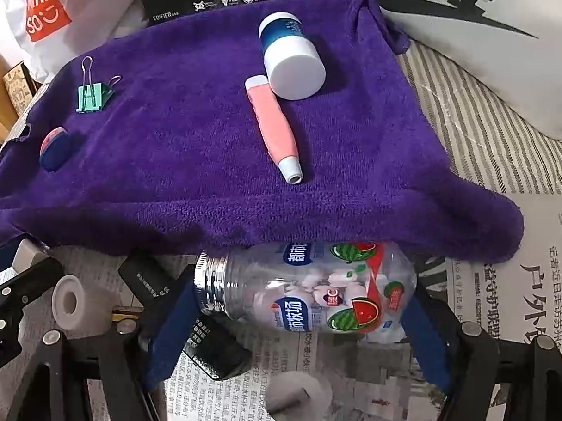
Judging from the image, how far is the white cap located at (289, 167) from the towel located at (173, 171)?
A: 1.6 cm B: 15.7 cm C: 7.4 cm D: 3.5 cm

C: 7.4 cm

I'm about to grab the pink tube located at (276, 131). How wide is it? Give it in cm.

1.6 cm

